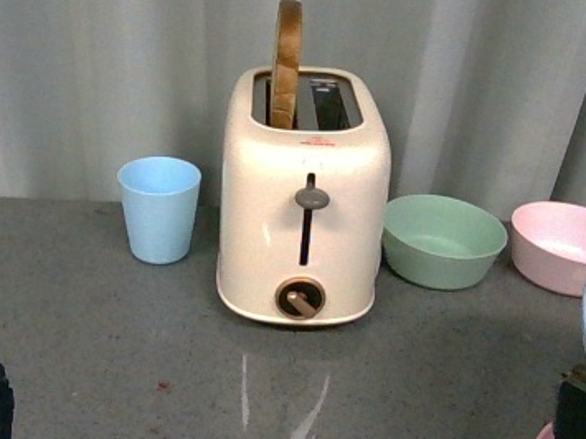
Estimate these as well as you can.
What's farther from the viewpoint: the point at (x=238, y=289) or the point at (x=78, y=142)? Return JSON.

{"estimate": "point at (x=78, y=142)"}

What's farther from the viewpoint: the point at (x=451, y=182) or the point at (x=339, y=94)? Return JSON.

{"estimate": "point at (x=451, y=182)"}

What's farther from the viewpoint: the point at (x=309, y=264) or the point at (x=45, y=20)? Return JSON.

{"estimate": "point at (x=45, y=20)"}

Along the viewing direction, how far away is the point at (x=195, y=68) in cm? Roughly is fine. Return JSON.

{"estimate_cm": 69}

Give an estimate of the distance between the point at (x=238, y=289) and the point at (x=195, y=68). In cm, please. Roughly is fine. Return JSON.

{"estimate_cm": 27}

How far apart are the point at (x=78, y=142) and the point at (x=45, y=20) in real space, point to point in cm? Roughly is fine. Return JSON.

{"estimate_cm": 14}

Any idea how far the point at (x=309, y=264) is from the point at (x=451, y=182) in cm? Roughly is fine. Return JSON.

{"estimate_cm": 31}

